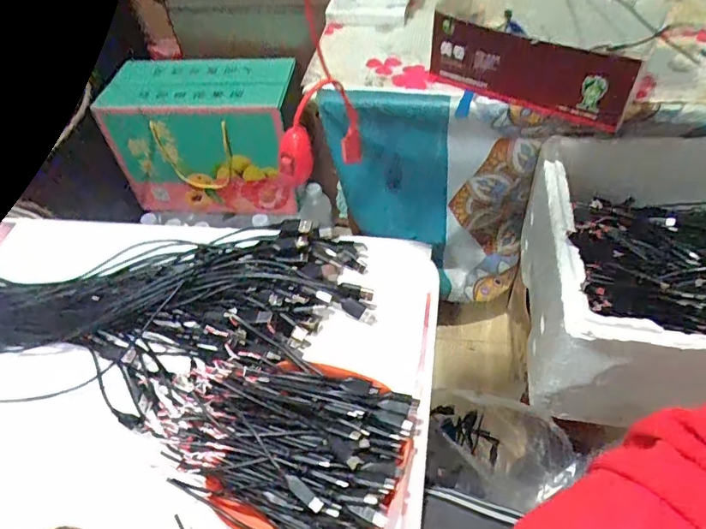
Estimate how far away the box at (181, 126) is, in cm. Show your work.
Endpoints: (91, 109), (294, 109)
True span ≈ 37.6 cm
Span in pixels = 294 − 91 = 203 px
Focal length ≈ 510 px
Depth = focal length × true span ÷ span in pixels = 510 × 37.6 ÷ 203 = 94.5 cm
